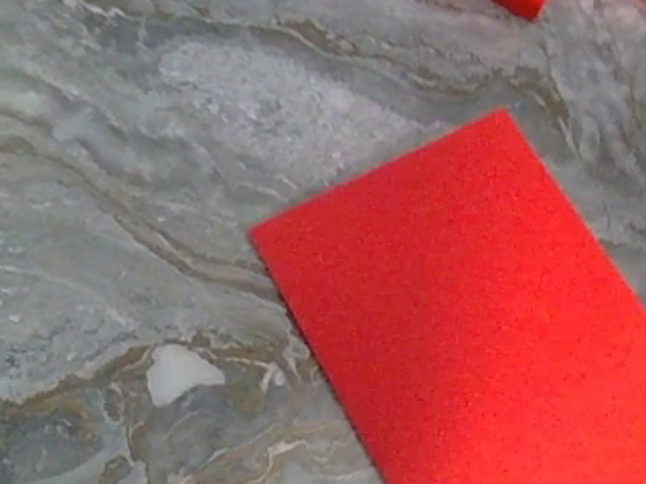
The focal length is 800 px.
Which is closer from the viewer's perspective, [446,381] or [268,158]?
[446,381]

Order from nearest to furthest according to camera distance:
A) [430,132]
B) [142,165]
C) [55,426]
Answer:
[55,426], [142,165], [430,132]

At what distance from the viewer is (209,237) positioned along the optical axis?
267 mm

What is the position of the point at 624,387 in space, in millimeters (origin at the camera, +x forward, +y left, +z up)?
(243, -97, -47)

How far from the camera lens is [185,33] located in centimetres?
31.2

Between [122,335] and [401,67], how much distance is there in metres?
0.160

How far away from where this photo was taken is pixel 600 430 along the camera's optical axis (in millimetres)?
237

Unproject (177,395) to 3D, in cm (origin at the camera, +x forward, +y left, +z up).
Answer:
(23.6, 4.2, -4.5)

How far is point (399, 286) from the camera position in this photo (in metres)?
0.261

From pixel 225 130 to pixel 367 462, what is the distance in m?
0.128

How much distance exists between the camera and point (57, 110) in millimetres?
281

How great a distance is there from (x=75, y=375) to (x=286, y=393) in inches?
2.35

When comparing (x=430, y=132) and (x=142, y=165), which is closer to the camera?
(x=142, y=165)

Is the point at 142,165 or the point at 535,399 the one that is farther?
the point at 142,165

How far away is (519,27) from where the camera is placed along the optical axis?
362 millimetres

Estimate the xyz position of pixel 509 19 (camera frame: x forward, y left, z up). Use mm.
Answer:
(364, -85, 101)

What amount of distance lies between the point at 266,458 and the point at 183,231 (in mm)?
80

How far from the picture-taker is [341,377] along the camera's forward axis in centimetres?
24.6

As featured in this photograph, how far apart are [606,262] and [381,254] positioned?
77mm

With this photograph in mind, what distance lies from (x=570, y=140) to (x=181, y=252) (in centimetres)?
17.1

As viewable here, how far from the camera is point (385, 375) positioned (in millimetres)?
247

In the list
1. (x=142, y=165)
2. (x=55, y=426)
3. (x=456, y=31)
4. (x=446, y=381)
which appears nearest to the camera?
(x=55, y=426)

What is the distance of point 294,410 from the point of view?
0.242 m
